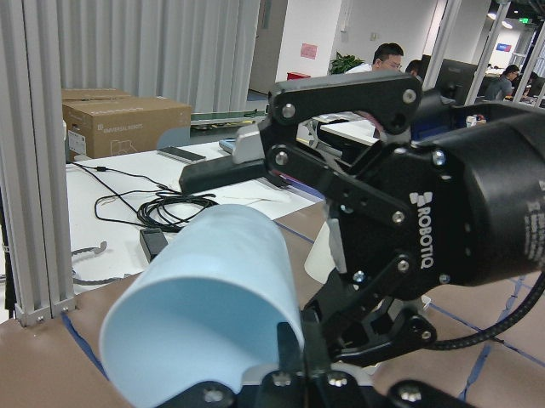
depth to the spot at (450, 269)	7.5 inches
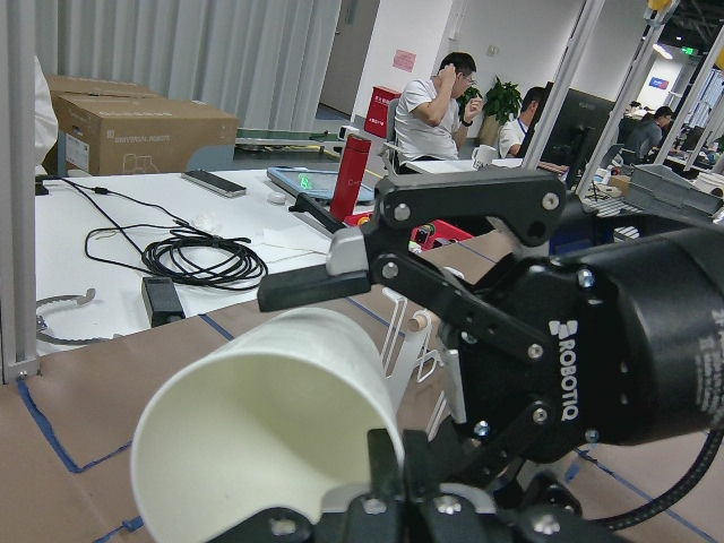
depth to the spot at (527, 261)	7.3 inches
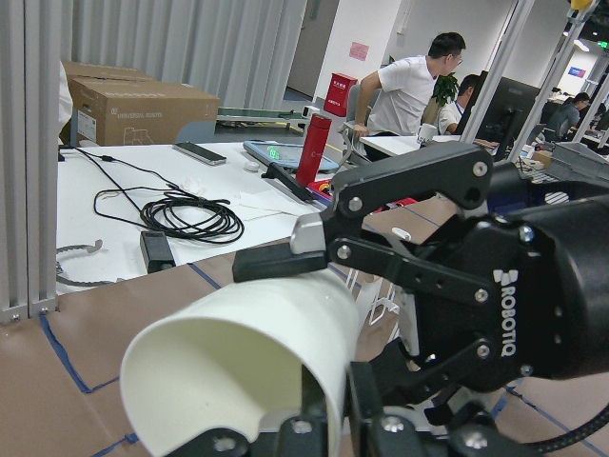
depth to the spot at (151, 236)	33.6 inches
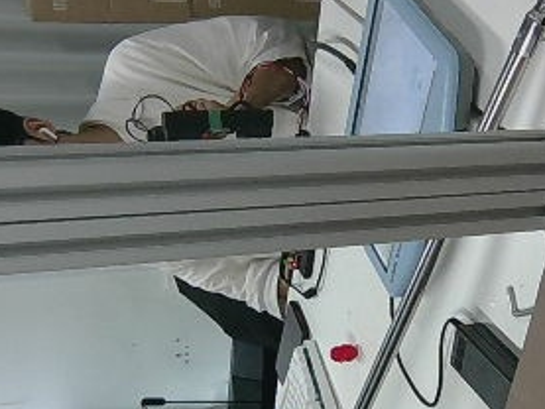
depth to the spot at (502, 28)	32.3 inches
